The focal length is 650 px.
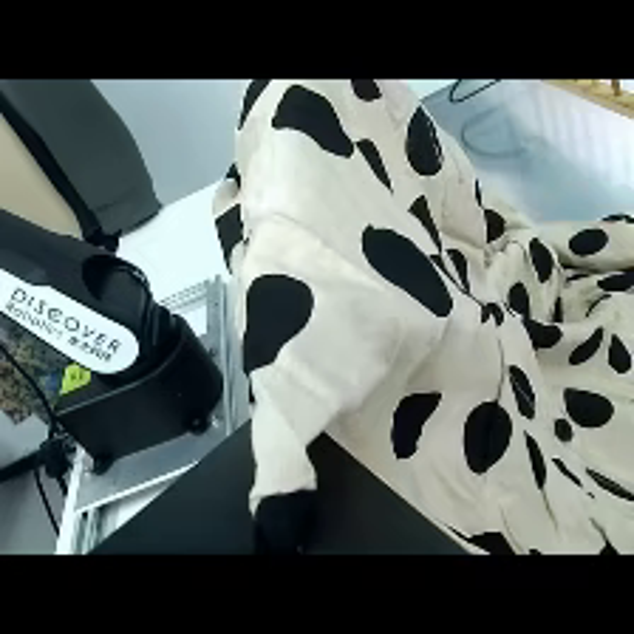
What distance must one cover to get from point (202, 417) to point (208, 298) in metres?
0.234

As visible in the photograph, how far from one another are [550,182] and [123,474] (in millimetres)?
507

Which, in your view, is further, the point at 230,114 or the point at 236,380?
the point at 230,114

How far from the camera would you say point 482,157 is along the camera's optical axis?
0.759m

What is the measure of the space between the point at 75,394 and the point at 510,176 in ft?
1.652

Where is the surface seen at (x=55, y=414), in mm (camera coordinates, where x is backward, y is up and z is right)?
(-554, -54, -188)

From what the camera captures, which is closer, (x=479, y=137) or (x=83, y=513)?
(x=83, y=513)

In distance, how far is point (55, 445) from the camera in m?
0.634

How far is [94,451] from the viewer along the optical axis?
577 mm

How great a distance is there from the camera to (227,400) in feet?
1.970

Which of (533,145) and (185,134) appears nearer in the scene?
(533,145)

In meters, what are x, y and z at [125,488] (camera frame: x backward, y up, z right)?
(-0.555, -0.117, -0.128)

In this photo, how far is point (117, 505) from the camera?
1.885 ft

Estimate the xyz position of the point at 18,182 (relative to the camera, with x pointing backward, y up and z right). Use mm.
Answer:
(-886, 230, -350)

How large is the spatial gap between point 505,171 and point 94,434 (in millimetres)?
513

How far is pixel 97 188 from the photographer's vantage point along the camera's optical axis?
0.978 meters

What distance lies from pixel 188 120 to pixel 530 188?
577 mm

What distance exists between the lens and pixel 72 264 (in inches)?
19.57

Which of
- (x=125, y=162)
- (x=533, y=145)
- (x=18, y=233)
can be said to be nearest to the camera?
(x=18, y=233)

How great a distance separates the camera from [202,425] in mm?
572

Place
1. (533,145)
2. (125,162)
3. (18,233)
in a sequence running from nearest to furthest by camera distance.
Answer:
(18,233) → (533,145) → (125,162)

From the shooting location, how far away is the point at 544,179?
2.192 ft

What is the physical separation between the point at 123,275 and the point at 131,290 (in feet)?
0.050
